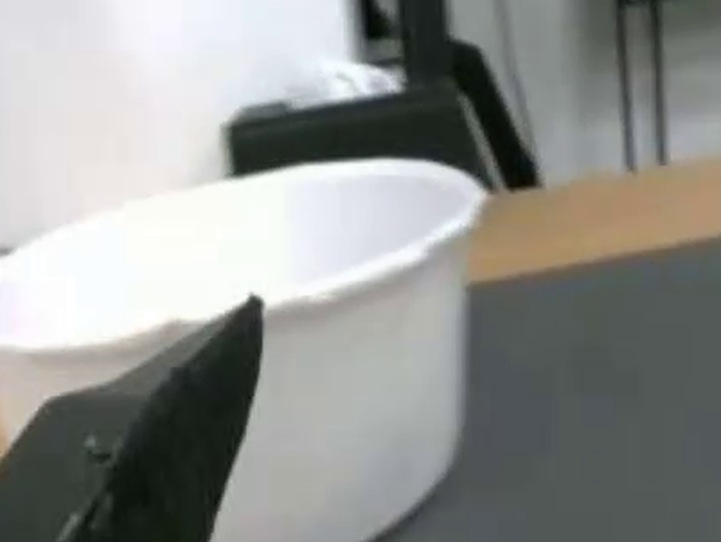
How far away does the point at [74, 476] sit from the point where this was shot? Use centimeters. I'd estimate 9.4cm.
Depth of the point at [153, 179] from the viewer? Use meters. The point at [153, 179] sits about 0.897m away.
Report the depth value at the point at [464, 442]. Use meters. Around 0.428m.
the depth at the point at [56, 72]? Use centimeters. The depth is 88.4cm.
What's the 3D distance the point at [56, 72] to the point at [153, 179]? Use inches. About 4.3in apart.
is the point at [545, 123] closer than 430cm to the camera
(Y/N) Y.
